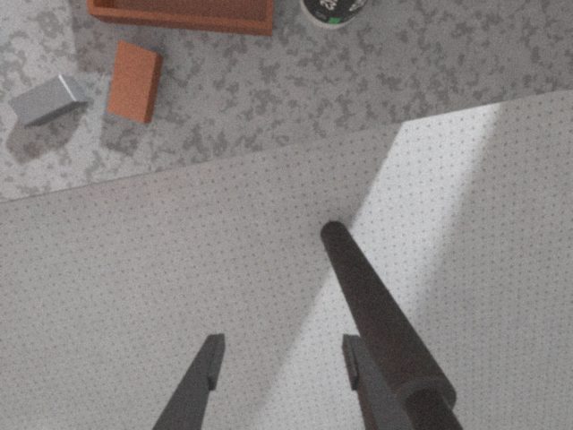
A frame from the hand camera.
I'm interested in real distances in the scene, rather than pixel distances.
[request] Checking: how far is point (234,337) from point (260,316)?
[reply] 13.0 cm
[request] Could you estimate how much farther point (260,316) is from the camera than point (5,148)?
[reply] 77.8 cm
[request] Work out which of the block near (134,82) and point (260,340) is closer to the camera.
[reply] The block near (134,82)
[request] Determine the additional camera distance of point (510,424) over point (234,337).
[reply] 19.9 cm
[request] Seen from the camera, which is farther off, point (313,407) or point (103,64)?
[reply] Point (313,407)
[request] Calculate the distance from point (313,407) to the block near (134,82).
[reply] 132.2 cm
